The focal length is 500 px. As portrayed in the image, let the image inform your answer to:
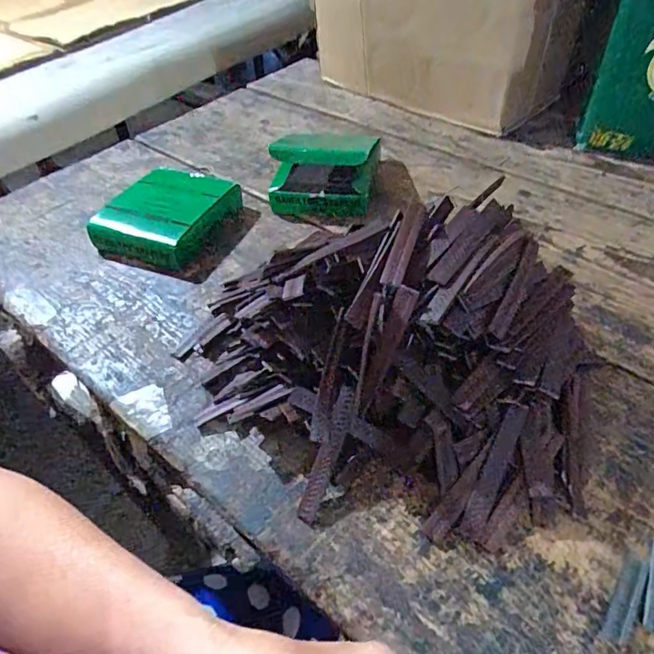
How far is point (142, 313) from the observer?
0.478 m

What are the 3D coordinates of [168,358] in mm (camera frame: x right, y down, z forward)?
(-138, 28, 436)

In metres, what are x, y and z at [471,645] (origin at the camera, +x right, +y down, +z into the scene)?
(0.081, 0.177, 0.280)

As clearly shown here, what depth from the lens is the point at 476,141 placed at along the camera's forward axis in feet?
2.143

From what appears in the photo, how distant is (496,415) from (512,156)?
0.421m

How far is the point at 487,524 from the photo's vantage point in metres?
0.318

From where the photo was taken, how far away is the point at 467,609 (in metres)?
0.292

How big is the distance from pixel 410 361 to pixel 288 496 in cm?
12.4

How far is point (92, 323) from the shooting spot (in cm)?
47.7

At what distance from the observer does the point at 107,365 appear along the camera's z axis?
439 mm

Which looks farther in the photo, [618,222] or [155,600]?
[618,222]

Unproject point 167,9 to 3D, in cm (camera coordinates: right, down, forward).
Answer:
(-36.0, -71.7, 113.7)

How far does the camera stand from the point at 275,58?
42.45 inches

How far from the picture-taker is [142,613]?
0.775 feet

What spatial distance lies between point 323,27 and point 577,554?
825 millimetres

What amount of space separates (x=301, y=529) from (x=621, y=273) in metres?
0.377

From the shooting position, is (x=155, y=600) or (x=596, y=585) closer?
(x=155, y=600)

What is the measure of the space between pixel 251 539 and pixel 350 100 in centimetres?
69.9

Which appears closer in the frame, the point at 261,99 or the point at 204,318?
the point at 204,318

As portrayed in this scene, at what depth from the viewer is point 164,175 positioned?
0.594 m

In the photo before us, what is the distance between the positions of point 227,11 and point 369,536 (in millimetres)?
1329

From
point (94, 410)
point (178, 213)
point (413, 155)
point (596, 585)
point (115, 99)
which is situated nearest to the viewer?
point (596, 585)

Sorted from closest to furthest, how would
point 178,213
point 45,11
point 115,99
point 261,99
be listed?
point 178,213 → point 261,99 → point 115,99 → point 45,11
